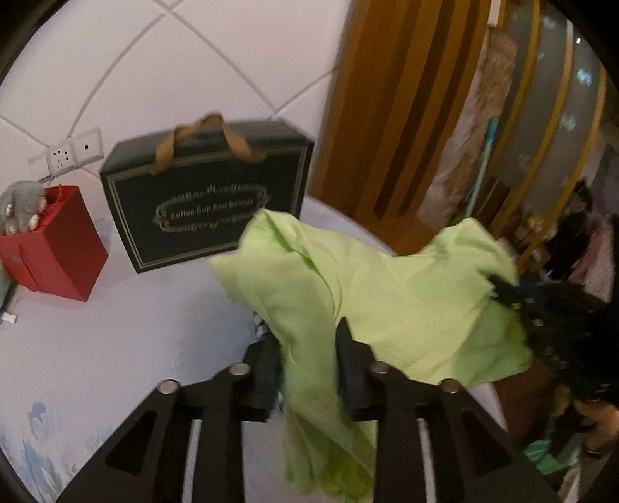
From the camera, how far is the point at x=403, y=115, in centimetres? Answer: 52.7 centimetres.
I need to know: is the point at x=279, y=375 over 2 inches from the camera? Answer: Yes
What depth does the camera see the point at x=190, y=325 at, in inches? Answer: Depth: 10.6 inches.
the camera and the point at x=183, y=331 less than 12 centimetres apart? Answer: No
